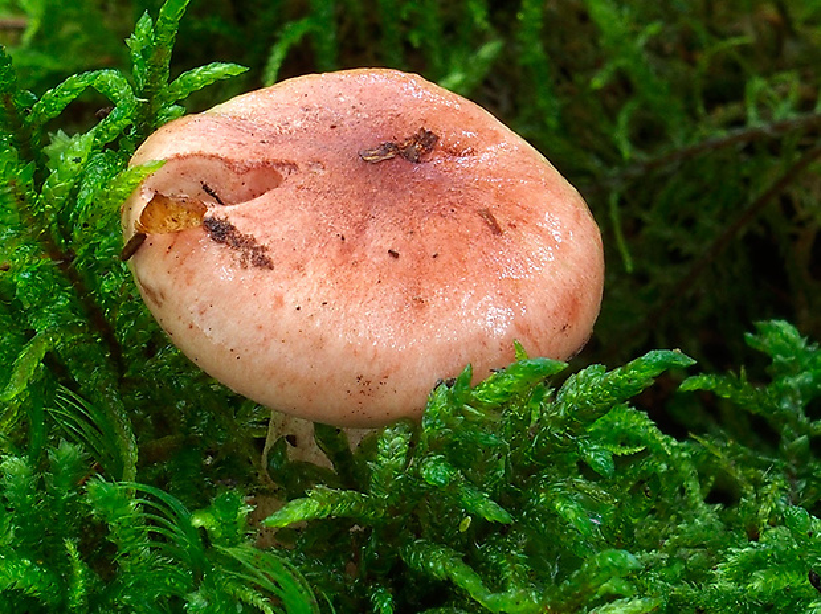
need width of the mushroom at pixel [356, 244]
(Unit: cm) 5.2 cm
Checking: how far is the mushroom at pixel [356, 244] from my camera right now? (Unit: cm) 14.1 cm
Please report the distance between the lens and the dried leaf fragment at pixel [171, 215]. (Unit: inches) 5.6 in
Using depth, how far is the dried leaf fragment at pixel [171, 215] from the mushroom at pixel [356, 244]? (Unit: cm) 2.1 cm
